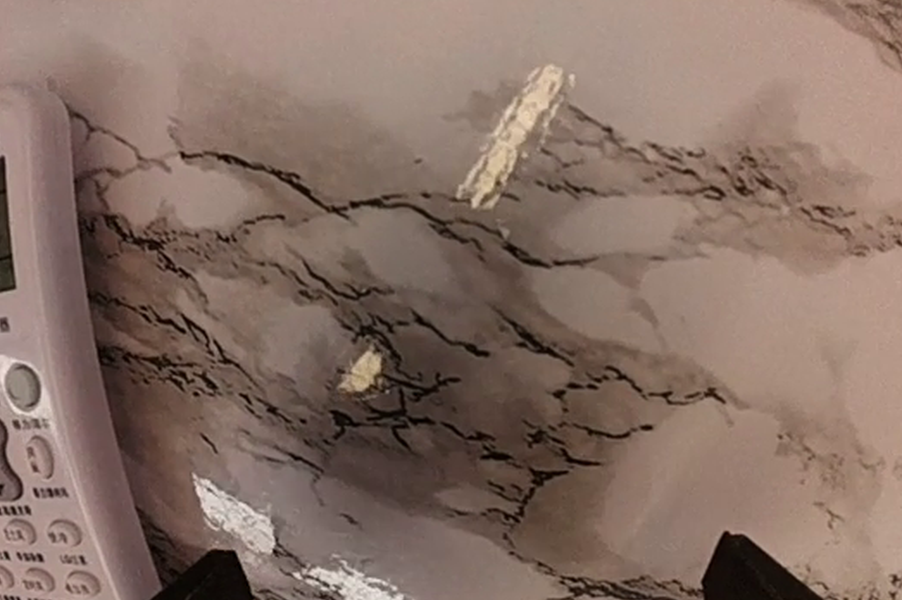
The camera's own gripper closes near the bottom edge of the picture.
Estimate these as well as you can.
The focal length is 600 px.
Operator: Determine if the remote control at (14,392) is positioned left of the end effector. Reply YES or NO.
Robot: YES.
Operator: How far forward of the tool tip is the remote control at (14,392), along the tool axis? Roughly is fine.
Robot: Approximately 0.01 metres.
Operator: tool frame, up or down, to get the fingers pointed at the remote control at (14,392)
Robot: Up.
